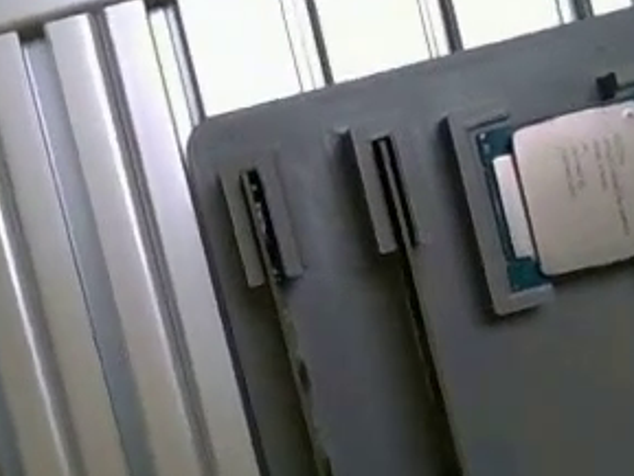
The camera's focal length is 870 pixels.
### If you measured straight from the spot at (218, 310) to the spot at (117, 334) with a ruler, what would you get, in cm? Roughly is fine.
3 centimetres.

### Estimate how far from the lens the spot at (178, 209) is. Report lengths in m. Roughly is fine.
0.26 metres.

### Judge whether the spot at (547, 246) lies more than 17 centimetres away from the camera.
Yes.

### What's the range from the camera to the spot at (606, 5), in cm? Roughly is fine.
27 centimetres.

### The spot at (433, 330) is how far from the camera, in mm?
257 millimetres.

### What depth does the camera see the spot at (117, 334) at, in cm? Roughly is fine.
26 centimetres.

